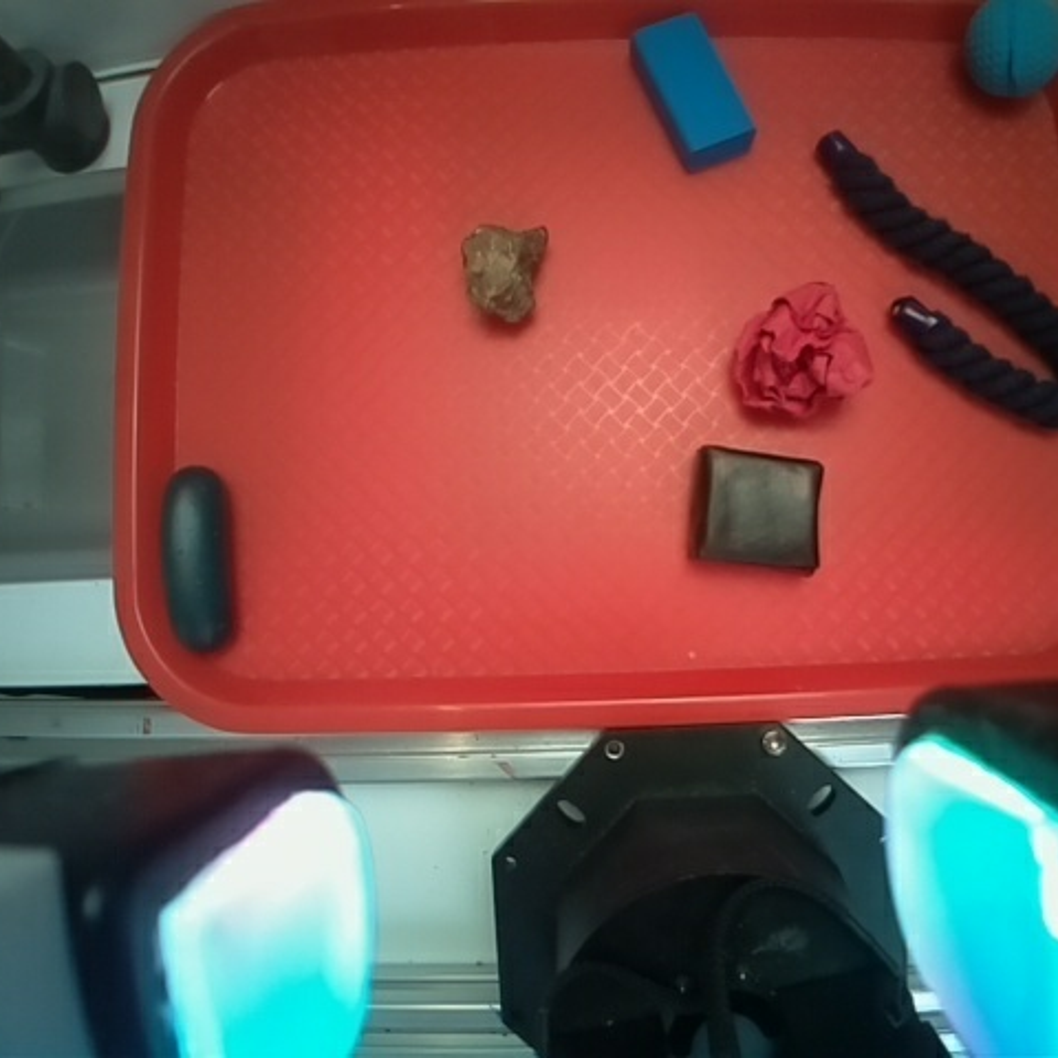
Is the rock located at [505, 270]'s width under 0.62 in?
no

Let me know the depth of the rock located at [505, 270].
Around 26.0 cm.

